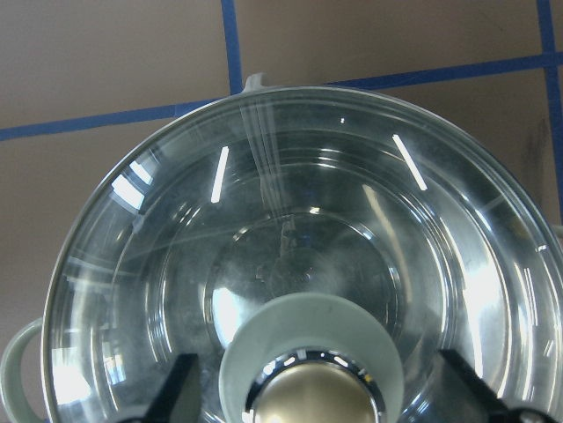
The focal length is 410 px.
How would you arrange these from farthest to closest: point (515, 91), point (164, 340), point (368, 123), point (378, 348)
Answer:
point (515, 91)
point (164, 340)
point (368, 123)
point (378, 348)

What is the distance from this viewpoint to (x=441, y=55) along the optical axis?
12.32 inches

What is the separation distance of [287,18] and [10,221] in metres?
0.275

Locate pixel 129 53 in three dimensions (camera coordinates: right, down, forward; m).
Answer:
(-0.125, -0.124, 0.323)

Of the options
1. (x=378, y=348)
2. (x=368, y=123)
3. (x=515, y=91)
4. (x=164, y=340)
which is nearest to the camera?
(x=378, y=348)

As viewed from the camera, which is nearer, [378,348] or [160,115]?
[378,348]

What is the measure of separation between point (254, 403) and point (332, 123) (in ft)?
0.425

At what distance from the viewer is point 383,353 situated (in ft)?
0.520

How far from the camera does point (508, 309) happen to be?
198mm

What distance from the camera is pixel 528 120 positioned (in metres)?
0.311

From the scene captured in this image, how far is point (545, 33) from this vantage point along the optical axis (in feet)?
1.016

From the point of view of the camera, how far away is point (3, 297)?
0.329 m

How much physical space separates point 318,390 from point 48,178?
0.963 ft

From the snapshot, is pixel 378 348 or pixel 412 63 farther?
pixel 412 63

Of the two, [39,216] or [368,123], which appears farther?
[39,216]

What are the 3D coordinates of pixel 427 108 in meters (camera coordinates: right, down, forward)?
(0.109, -0.077, 0.314)

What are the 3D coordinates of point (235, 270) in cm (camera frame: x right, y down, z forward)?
(-3.3, 4.0, 26.4)

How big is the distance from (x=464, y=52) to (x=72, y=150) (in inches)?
12.51

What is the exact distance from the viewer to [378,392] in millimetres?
135

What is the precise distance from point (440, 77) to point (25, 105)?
0.331 meters

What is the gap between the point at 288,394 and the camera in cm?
13.1

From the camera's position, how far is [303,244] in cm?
26.4

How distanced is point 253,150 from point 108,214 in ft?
0.265
